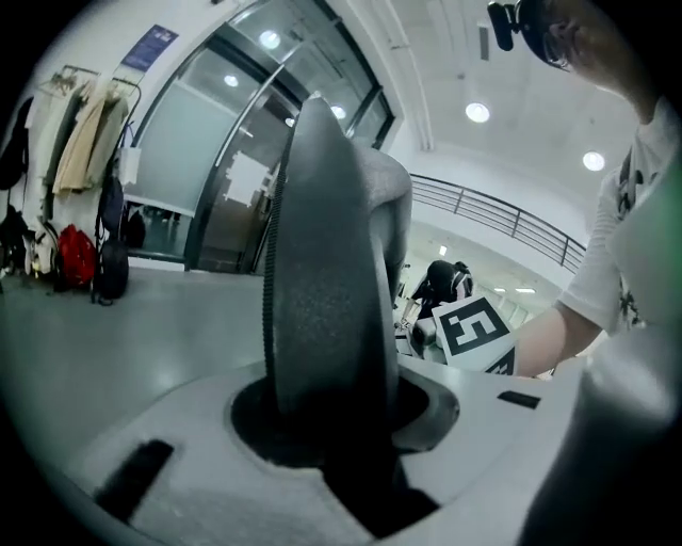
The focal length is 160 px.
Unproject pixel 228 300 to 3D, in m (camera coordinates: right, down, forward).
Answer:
(-1.214, 0.323, 1.505)

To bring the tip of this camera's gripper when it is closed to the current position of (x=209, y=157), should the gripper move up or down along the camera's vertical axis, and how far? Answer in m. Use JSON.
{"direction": "up", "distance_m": 1.313}

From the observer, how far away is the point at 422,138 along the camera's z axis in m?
3.55

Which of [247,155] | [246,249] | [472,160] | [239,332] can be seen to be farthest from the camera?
[472,160]

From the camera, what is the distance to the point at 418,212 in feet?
12.79

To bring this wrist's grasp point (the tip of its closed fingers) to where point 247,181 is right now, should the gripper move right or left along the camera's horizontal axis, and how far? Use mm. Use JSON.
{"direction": "left", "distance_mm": 1201}

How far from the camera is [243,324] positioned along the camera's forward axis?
1296mm

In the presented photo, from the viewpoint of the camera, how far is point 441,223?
359.0 cm

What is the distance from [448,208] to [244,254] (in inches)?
180.55

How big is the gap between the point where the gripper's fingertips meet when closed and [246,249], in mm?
2473

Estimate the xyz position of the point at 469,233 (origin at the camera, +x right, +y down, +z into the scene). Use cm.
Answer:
(311.6, -90.9, 326.3)

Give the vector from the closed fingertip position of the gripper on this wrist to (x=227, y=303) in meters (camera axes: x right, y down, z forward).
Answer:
(-1.190, 0.291, 1.334)

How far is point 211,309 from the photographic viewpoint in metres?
1.23

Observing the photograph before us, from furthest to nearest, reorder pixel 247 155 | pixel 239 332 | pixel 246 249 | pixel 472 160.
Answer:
1. pixel 472 160
2. pixel 246 249
3. pixel 247 155
4. pixel 239 332

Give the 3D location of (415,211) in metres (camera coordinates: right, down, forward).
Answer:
(1.961, -1.566, 3.933)

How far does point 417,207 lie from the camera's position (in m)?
3.92

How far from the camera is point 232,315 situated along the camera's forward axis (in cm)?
133.6

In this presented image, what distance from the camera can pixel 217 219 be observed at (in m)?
1.64

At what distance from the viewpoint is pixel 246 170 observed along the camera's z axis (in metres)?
1.64

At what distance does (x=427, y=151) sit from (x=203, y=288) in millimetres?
6083

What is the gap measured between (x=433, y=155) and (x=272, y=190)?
466.6cm

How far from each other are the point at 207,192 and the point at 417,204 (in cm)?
445.6

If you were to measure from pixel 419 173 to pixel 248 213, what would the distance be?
14.824 ft

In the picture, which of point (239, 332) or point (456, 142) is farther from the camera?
point (456, 142)

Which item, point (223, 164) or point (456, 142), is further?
point (456, 142)

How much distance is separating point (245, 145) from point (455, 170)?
485.2 centimetres

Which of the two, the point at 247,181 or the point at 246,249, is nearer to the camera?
the point at 247,181
